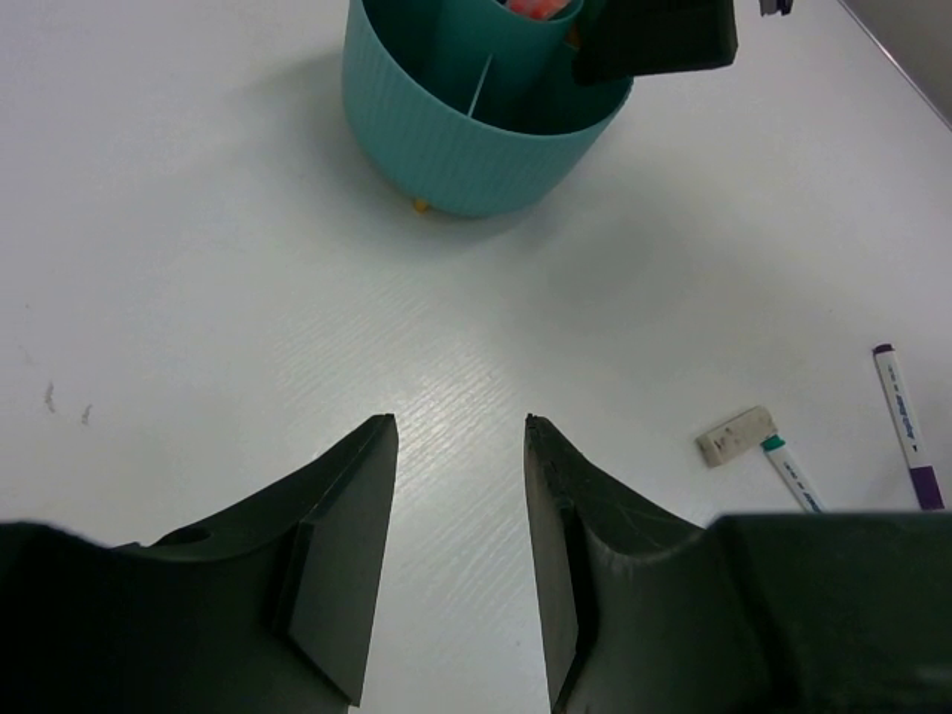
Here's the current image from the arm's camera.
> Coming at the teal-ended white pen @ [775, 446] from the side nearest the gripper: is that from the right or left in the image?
left
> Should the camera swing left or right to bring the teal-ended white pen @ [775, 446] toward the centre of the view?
right
